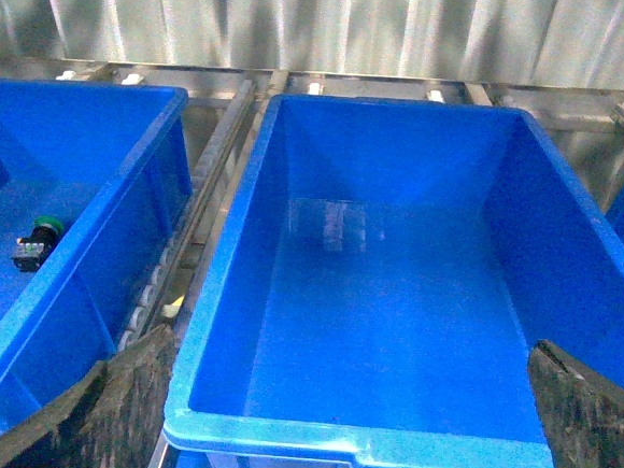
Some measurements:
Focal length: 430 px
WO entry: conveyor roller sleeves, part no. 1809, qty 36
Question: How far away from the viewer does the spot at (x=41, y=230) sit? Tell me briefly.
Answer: Maybe 22.7 in.

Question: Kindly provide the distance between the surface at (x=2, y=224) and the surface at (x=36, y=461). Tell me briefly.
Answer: Around 27.9 in, point to point.

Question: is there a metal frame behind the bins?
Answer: Yes, there is.

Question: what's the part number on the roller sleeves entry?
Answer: The part number is 1809.

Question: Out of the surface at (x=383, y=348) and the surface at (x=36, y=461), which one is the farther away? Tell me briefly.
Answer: It would be the surface at (x=383, y=348).

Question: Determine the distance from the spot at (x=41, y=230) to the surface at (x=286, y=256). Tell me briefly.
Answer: I'd say 13.2 in.

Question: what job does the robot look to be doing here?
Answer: It looks like bin picking, with the gripper held over an empty blue bin.

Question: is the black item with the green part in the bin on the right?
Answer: No, it's in the left bin.

